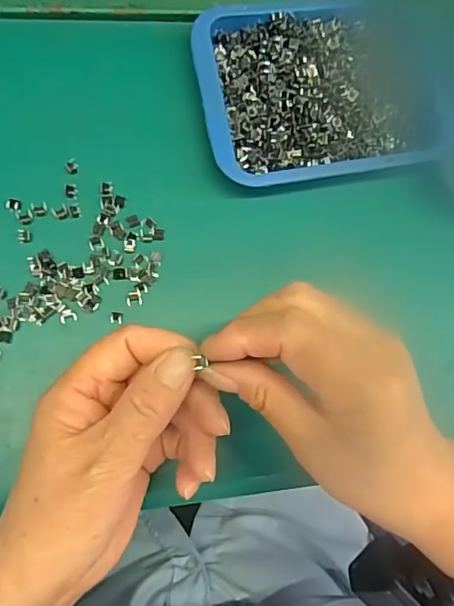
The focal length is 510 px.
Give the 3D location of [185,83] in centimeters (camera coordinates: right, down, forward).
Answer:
(-2.6, -13.8, 33.1)

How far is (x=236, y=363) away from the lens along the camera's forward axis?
21.2 centimetres

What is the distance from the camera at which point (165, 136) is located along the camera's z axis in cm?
32.5

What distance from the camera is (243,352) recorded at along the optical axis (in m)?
0.204

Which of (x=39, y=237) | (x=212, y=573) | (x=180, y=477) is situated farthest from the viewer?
(x=212, y=573)

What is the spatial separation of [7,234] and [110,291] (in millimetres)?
68

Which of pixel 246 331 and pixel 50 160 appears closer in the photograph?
pixel 246 331

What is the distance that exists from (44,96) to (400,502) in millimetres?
299

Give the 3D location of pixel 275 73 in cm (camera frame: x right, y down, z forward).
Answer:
(3.0, -14.2, 32.3)

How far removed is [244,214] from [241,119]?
0.185ft

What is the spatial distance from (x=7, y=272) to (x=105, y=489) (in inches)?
6.12

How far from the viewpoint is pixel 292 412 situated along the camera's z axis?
0.208 m

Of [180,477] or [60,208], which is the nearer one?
[180,477]

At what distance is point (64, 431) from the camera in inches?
8.15

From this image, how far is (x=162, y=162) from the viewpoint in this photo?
0.321 meters

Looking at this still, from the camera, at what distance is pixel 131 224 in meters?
0.313

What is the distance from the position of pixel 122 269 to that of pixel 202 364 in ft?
0.370

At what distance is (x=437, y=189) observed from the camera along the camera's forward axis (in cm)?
32.4

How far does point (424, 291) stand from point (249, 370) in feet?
0.560

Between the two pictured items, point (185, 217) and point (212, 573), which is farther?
point (212, 573)

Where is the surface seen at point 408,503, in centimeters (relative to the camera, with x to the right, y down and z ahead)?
(7.5, 8.3, 20.8)

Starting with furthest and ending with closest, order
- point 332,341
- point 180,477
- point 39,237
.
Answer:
point 39,237, point 180,477, point 332,341

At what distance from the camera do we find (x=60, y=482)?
200 mm
